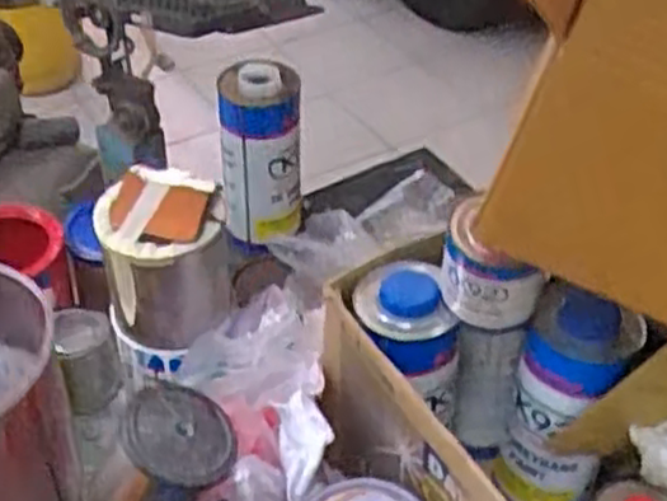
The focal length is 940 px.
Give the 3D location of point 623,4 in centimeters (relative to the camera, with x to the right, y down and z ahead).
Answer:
(14.9, -12.7, 48.2)

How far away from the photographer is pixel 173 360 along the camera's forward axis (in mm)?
777

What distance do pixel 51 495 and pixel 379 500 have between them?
0.384 meters

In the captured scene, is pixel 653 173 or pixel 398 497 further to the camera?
pixel 398 497

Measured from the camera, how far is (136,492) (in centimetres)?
67.3

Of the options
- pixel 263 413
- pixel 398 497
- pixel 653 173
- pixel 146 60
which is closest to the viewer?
pixel 653 173

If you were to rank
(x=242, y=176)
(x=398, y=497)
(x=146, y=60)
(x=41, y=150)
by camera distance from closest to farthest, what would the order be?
(x=398, y=497), (x=242, y=176), (x=146, y=60), (x=41, y=150)

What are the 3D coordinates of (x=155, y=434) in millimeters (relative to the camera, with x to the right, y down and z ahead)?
(-125, 129, 664)

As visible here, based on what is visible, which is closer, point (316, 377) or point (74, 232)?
point (316, 377)

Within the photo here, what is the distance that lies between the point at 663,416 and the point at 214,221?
370mm

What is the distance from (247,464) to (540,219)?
262mm

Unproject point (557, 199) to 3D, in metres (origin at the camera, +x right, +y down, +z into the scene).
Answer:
(0.141, -0.033, 0.592)

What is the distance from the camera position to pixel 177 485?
2.137 feet

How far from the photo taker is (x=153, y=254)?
0.701 meters

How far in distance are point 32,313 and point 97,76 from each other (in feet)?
2.900

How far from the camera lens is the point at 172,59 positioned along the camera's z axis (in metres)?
1.141

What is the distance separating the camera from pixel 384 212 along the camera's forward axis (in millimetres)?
1094

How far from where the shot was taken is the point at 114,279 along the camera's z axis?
0.733 metres

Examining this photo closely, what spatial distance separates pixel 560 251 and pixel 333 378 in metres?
0.212

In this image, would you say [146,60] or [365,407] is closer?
[365,407]

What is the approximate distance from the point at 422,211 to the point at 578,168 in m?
0.511

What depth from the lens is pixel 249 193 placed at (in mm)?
1019

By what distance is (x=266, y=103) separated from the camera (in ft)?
3.113
